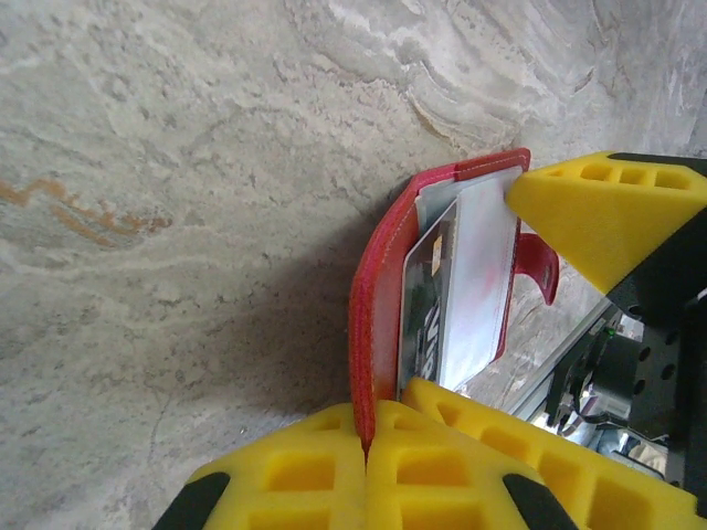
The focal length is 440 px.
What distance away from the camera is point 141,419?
88 mm

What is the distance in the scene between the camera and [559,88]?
0.649 feet

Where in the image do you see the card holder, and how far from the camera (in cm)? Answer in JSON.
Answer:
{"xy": [370, 298], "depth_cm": 8.2}

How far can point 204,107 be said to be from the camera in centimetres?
7.9

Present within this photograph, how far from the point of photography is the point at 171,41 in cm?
7.1

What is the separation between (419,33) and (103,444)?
0.399ft

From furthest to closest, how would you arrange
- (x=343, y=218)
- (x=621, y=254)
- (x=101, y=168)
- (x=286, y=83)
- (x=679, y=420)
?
(x=621, y=254) > (x=679, y=420) > (x=343, y=218) > (x=286, y=83) > (x=101, y=168)

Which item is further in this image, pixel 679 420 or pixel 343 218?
pixel 679 420

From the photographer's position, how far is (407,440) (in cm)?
7.3

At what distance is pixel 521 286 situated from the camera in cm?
24.1

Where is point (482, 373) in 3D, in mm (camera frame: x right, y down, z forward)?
(66, 58, 233)

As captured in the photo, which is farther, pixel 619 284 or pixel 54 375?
pixel 619 284

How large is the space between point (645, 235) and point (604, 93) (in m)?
0.135

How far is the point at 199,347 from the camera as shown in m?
0.093

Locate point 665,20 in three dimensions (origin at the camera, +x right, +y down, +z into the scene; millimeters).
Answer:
(214, -171, 300)

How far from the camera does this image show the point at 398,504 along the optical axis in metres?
0.056

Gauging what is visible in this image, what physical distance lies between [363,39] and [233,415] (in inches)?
3.79

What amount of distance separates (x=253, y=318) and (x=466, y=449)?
56 millimetres
